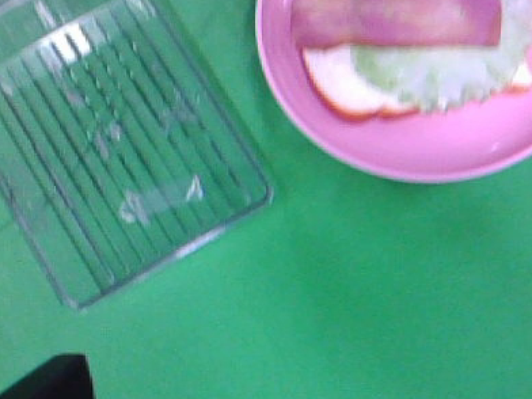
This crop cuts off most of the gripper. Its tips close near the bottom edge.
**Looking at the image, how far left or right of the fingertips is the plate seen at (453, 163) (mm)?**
Right 89 millimetres.

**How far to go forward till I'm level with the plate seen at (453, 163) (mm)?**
292 millimetres.

